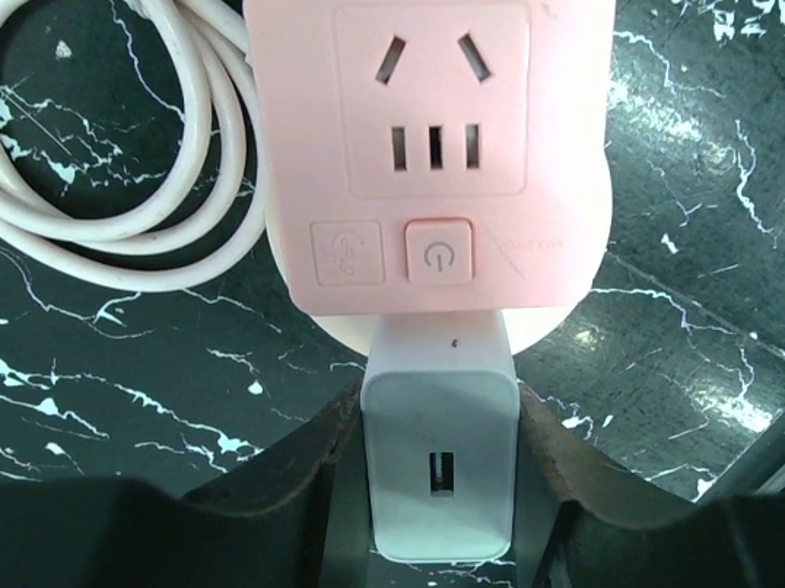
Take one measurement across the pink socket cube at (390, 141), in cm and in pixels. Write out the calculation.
Actual span ≈ 5.8 cm
Edge pixels: (266, 144), (603, 136)
Apparent span = √((603 - 266)² + (144 - 136)²) = 337 px
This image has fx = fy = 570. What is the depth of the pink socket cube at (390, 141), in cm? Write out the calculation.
Depth = focal length · actual span / apparent span = 570 · 5.8 / 337 = 9.8 cm
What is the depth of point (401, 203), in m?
0.101
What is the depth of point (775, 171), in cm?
19.0
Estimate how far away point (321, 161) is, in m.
0.098
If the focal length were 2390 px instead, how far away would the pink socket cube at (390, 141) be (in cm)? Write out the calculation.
Depth = focal length · actual span / apparent span = 2390 · 5.8 / 337 = 41.1 cm
